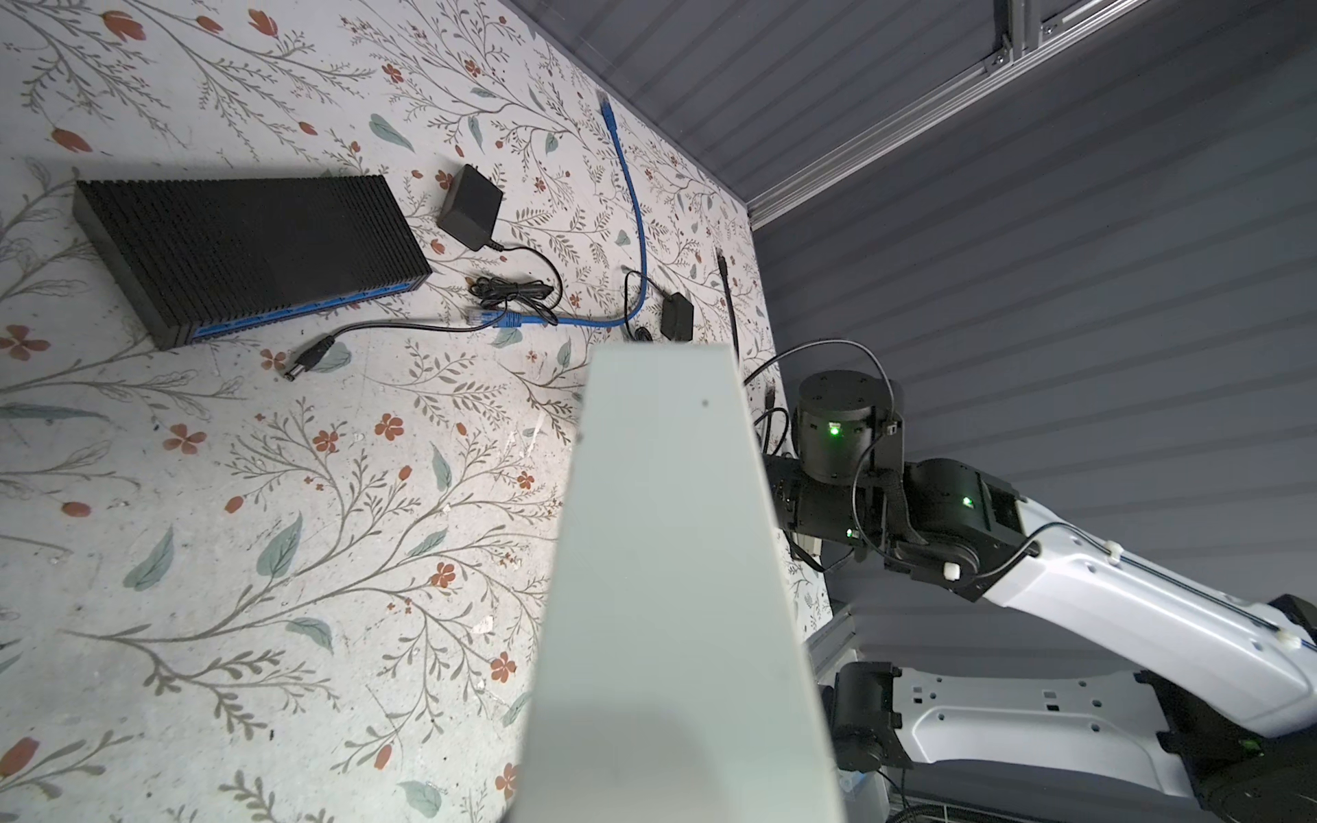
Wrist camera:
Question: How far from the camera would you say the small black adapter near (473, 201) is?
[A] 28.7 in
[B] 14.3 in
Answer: B

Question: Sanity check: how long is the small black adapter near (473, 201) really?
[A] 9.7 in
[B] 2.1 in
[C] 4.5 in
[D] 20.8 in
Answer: B

